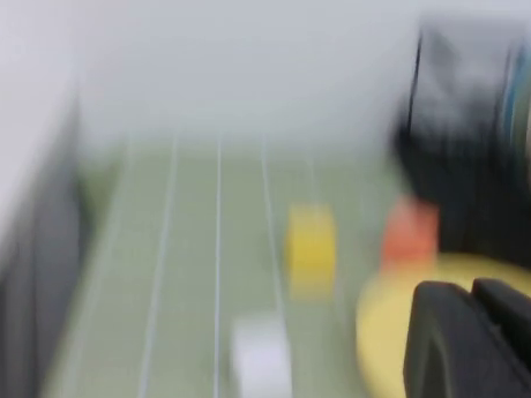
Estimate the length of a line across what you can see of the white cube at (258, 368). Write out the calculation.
True span: about 3.8 cm
Edges: (233, 370), (290, 366)
Apparent span = sqrt((290 - 233)^2 + (370 - 366)^2) = 57 px
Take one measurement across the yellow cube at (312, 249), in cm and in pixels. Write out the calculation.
True span: about 4.1 cm
Edges: (285, 249), (335, 249)
Apparent span = 335 - 285 = 50 px
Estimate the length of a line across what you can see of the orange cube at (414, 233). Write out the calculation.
True span: about 4.3 cm
Edges: (385, 232), (436, 235)
Apparent span = sqrt((436 - 385)^2 + (235 - 232)^2) = 51 px
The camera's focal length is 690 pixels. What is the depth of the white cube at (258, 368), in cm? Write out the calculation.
Distance = focal length * true span / apparent span = 690 * 3.8 / 57 = 46.0 cm
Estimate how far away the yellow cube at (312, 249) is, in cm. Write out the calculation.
Distance = focal length * true span / apparent span = 690 * 4.1 / 50 = 56.6 cm
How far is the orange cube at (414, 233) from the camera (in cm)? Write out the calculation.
Distance = focal length * true span / apparent span = 690 * 4.3 / 51 = 58.2 cm
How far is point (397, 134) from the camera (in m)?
0.842
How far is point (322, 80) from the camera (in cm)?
84.4
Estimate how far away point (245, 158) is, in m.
0.801
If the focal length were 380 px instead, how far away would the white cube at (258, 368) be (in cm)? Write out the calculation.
Distance = focal length * true span / apparent span = 380 * 3.8 / 57 = 25.3 cm
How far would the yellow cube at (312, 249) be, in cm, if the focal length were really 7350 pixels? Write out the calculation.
Distance = focal length * true span / apparent span = 7350 * 4.1 / 50 = 602.7 cm
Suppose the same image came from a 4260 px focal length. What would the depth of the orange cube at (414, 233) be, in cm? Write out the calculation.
Distance = focal length * true span / apparent span = 4260 * 4.3 / 51 = 359.2 cm
